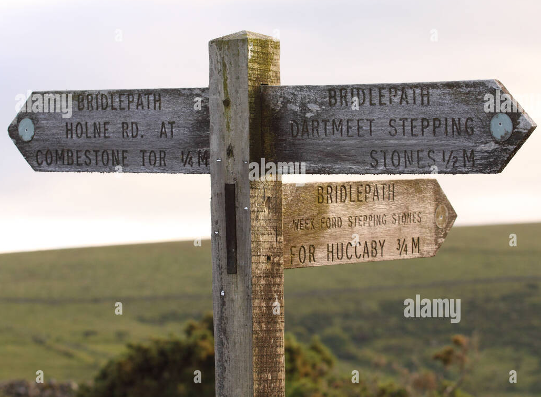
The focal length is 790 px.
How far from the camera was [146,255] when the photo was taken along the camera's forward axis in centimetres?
4272

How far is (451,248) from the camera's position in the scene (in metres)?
43.6

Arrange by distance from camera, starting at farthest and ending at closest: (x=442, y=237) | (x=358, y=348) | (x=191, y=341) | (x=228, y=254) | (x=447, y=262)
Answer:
1. (x=447, y=262)
2. (x=358, y=348)
3. (x=191, y=341)
4. (x=442, y=237)
5. (x=228, y=254)

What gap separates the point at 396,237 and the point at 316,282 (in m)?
32.3

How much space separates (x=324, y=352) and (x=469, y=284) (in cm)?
2555

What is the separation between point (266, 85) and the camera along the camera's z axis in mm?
3999

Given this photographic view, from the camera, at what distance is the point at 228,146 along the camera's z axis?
3.97m

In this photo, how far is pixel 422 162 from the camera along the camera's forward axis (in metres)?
3.65

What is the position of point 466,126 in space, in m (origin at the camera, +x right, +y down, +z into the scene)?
(0.88, -0.33, 3.55)

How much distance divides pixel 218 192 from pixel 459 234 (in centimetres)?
4572

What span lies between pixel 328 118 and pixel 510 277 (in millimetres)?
35437

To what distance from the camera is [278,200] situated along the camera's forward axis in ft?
13.4

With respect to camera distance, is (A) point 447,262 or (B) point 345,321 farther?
(A) point 447,262

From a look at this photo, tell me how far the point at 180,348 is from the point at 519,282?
27.5 m

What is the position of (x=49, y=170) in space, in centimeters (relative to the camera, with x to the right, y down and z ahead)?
(-129, -16, 463)

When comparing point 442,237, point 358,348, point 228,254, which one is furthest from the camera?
point 358,348

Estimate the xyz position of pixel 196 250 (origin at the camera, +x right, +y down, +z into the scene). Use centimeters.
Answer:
(-411, 287, 4376)

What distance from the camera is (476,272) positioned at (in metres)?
38.2

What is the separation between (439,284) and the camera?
118ft

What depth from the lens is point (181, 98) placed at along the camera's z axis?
163 inches

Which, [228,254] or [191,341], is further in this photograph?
[191,341]

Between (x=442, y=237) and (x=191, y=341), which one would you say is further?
(x=191, y=341)

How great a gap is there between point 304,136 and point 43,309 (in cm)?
3170
